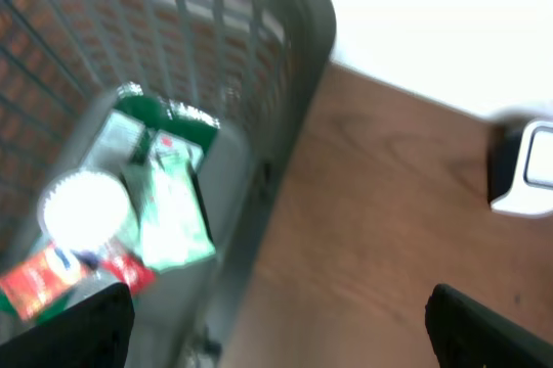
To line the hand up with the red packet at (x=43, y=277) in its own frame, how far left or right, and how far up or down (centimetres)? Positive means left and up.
+24.9, -17.3
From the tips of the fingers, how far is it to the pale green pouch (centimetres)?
32.6
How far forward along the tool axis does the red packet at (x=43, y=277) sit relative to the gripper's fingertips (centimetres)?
20.0
